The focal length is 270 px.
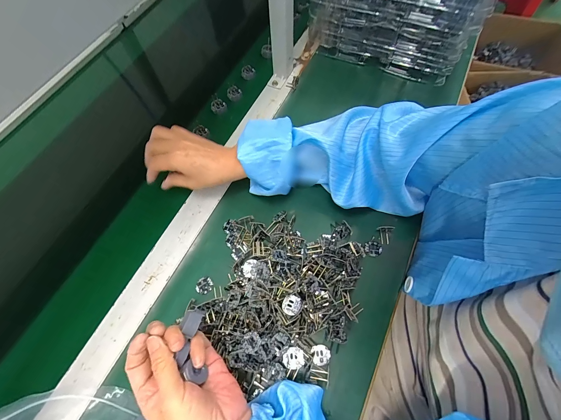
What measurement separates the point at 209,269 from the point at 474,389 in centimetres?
32.8

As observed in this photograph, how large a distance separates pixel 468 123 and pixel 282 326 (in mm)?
300

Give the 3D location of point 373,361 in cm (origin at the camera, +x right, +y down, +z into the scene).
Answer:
(11.6, 19.0, 33.5)

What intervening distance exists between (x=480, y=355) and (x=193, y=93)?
1.236 m

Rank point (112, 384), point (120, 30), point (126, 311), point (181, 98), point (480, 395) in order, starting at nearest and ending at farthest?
1. point (480, 395)
2. point (112, 384)
3. point (126, 311)
4. point (120, 30)
5. point (181, 98)

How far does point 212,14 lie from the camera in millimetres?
901

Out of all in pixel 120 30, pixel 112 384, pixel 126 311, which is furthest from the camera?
pixel 120 30

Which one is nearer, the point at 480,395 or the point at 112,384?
the point at 480,395

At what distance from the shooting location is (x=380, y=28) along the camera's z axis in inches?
18.81

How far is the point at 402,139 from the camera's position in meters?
0.324

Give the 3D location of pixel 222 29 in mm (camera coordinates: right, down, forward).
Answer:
(-207, -646, 957)

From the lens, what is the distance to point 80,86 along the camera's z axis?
722mm

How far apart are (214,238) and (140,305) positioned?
13.4 cm

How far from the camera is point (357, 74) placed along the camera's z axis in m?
0.554

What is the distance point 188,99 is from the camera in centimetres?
115.4

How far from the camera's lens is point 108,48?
663 millimetres

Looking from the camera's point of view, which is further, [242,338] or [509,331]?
[242,338]

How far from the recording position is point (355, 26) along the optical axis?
0.490 meters

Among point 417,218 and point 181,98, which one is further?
point 181,98

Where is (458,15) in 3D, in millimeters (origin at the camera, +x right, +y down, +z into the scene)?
(272, -297, 409)

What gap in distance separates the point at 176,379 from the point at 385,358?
0.301 meters

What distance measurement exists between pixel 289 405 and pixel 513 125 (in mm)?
328

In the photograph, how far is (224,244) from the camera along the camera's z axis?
40.3 cm
